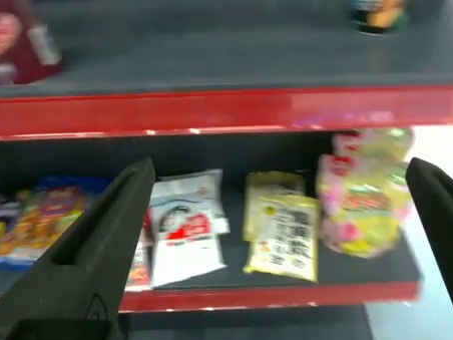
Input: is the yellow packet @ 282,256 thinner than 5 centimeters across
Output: No
